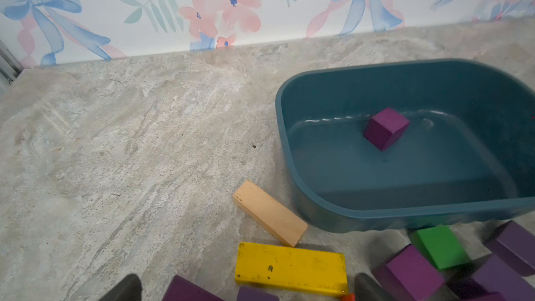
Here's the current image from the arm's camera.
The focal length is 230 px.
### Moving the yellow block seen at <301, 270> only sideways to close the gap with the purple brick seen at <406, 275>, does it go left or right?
right

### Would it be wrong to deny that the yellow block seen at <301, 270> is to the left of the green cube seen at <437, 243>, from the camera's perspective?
yes

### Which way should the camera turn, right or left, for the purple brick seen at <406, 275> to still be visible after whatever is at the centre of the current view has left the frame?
right

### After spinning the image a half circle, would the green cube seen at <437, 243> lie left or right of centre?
left

